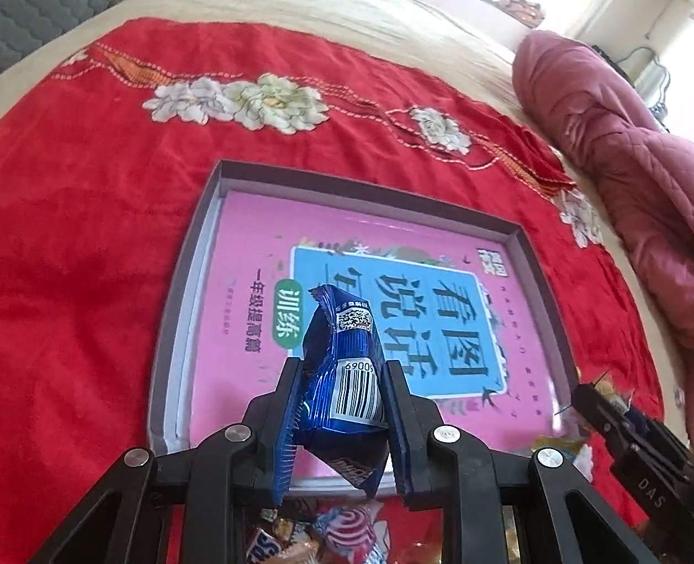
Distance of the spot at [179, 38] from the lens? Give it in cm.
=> 36.7 cm.
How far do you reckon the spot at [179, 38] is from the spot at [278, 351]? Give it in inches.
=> 19.0 in.
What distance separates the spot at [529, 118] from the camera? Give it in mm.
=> 674 mm.
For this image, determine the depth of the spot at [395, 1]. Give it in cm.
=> 101.4 cm.
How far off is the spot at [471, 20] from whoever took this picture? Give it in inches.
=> 77.8 in.
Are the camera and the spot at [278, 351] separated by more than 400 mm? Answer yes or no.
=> No.
